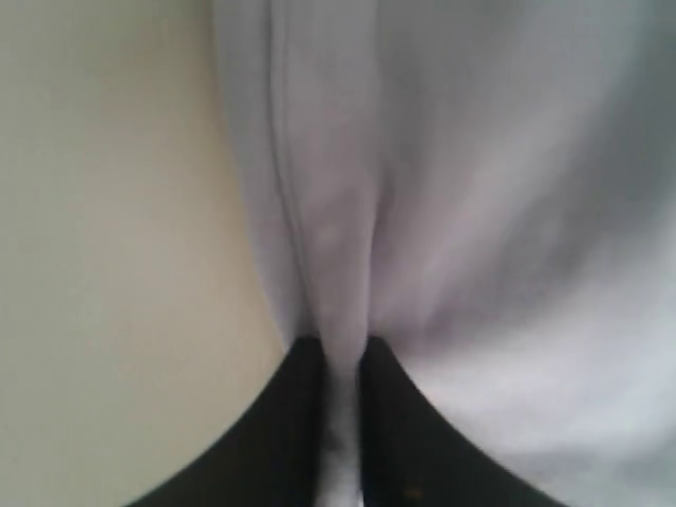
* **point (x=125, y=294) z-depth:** 12.4 cm
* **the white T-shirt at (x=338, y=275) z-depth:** 11.5 cm
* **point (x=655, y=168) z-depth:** 11.0 cm
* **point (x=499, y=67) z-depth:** 10.6 cm
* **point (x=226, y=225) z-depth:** 11.7 cm
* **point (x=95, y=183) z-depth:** 11.8 cm
